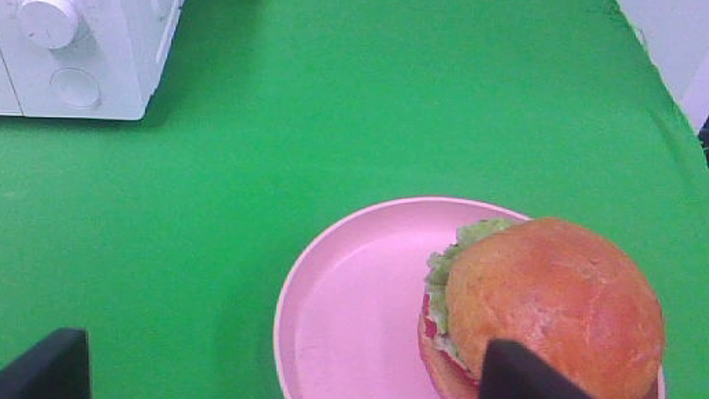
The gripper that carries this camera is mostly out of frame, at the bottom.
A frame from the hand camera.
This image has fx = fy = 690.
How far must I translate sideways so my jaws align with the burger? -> The lateral move that lines the hand up with the burger is 11.9 cm to the right.
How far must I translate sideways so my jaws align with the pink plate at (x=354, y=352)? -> The lateral move that lines the hand up with the pink plate is 4.1 cm to the right.
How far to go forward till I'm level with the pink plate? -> Counting only the direction the gripper points, the pink plate is ahead of the jaw tips by 23.6 cm.
